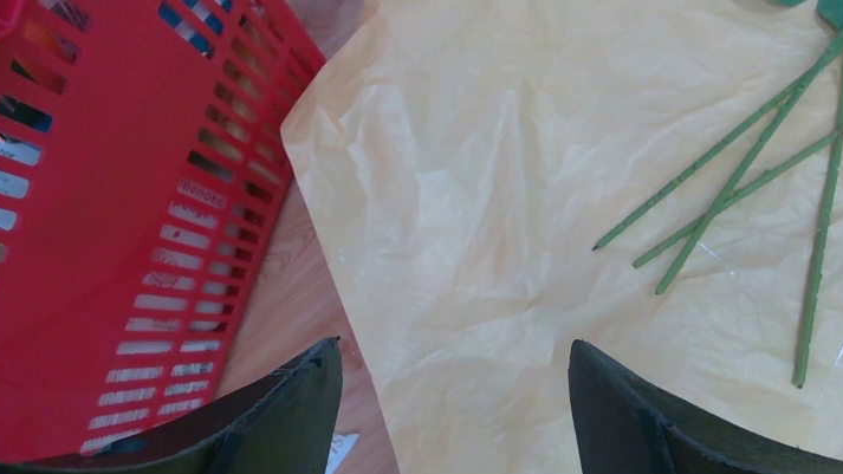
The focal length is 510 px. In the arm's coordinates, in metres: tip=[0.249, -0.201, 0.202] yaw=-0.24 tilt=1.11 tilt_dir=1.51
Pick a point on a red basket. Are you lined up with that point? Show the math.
Red basket: pixel (120, 99)
Where the gripper would land, going straight down: (554, 368)
Error right in the image ≈ -0.186 m
Error up in the image ≈ 0.126 m
Image right, in the arm's axes = (cos(yaw), sin(yaw)) = (cos(-0.24), sin(-0.24)) = (0.971, -0.238)
Image up, in the arm's axes = (-sin(yaw), cos(yaw)) = (0.238, 0.971)
Move = error right · image right + error up · image up = -0.186 · (0.971, -0.238) + 0.126 · (0.238, 0.971) = (-0.151, 0.167) m
Goal = tip + move = (0.249, -0.201) + (-0.151, 0.167) = (0.098, -0.034) m
Length of the move = √((-0.151)² + 0.167²) = 0.225 m
Lined up (within 0.02 m)? 0.225 ≥ 0.02, so no
